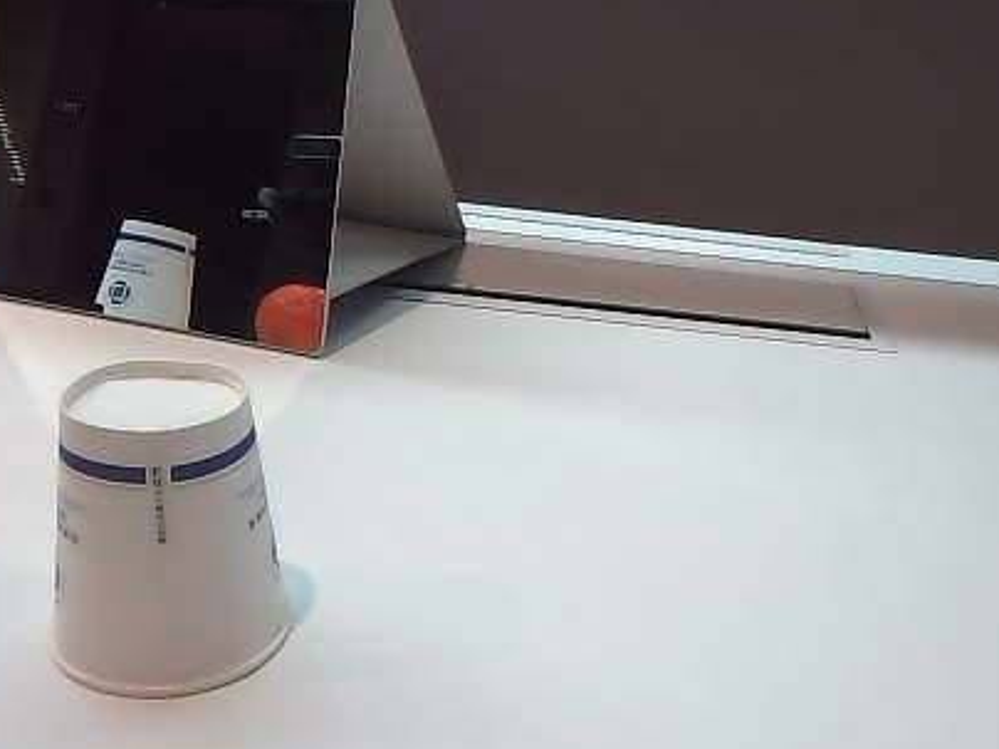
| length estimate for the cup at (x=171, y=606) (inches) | 4.0 |
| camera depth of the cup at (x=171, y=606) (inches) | 13.4 |
